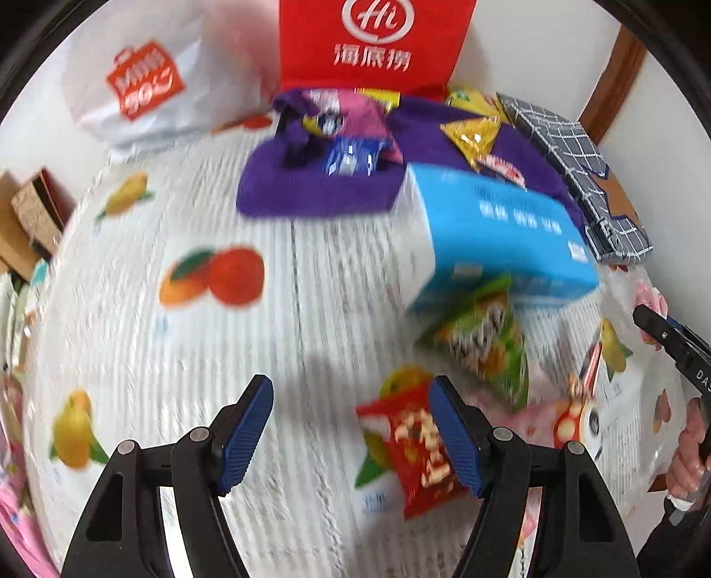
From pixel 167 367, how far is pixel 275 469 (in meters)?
0.091

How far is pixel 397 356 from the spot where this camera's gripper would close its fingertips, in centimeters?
4.3

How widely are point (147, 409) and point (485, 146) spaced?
394 millimetres

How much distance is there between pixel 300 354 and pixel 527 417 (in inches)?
5.39

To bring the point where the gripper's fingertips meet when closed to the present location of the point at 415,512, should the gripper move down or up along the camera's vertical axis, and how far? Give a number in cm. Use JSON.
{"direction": "down", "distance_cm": 6.5}

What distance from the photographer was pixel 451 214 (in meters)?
0.139

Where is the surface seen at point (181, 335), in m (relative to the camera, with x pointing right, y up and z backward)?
(-0.109, -0.017, -0.152)

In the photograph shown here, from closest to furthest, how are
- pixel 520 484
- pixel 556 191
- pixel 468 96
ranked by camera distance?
pixel 520 484, pixel 556 191, pixel 468 96

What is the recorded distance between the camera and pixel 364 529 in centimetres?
11.2

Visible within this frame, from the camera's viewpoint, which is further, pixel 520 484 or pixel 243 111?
pixel 243 111

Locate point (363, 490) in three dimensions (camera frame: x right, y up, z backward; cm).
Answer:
(0.7, -9.7, -12.3)

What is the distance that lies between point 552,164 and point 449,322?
331 mm

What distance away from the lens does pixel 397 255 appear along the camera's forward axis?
189 mm

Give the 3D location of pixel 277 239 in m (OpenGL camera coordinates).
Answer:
(-0.053, 0.050, -0.190)

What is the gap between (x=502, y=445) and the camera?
0.066 meters

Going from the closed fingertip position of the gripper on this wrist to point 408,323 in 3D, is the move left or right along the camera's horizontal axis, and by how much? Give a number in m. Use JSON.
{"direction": "right", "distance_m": 0.038}

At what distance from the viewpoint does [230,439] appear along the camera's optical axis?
2.79 inches

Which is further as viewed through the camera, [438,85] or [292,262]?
[438,85]

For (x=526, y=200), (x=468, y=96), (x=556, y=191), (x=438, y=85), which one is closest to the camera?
(x=526, y=200)

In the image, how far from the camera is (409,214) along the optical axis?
0.165m

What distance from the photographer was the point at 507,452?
0.062 meters

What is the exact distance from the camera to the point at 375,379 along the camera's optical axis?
0.154 m

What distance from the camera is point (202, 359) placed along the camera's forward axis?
14.7cm

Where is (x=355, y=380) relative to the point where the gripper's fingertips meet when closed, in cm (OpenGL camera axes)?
(0.3, -0.6, -2.2)

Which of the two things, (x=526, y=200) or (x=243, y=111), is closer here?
(x=526, y=200)

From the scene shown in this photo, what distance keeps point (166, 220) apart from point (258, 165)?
9.8cm

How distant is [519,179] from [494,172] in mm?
31
